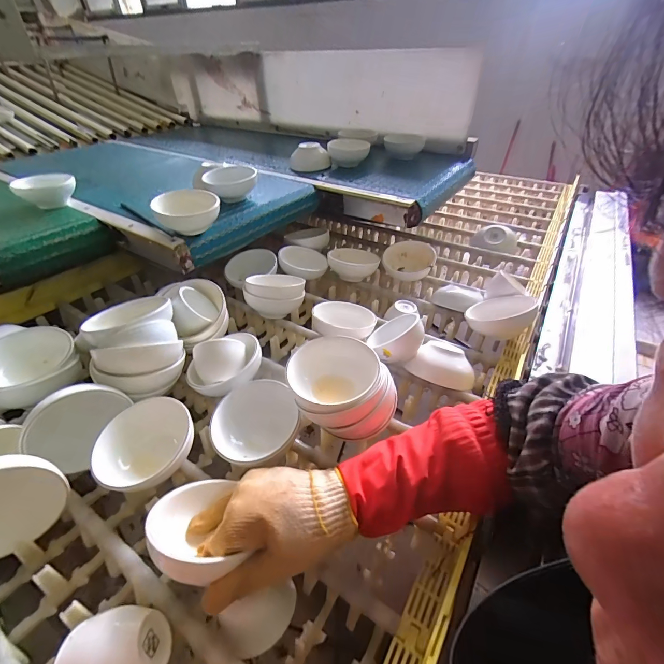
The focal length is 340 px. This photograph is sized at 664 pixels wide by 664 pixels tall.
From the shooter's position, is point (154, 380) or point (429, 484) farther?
point (154, 380)

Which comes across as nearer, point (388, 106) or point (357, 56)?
point (357, 56)

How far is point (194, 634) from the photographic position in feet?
0.998

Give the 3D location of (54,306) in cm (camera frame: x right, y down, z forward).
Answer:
(-60.1, -5.5, 73.8)

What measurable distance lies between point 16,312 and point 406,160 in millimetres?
996

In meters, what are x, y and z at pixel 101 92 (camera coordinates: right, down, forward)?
(-1.085, -1.126, 1.605)

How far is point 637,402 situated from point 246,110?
1514 millimetres

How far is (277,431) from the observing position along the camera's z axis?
47.0 cm

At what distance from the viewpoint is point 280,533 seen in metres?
0.295

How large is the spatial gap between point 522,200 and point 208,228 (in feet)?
3.363

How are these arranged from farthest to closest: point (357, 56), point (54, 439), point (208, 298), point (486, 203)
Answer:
point (486, 203) > point (357, 56) > point (208, 298) > point (54, 439)

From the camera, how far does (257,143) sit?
135.7 centimetres

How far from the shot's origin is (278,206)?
2.539ft

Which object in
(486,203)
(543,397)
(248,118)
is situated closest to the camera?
(543,397)

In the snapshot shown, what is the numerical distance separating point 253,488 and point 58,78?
2215 millimetres

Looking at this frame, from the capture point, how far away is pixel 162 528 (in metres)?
0.352

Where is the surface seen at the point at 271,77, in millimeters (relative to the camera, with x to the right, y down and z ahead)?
(-213, -899, 1206)

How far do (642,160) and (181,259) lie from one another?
5.751ft

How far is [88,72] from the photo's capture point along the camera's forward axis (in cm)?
164.6

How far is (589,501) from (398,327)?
1.739 ft

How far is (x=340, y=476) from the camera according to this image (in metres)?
0.340

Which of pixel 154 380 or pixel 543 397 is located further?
pixel 154 380

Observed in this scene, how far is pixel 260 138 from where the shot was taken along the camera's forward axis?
53.06 inches
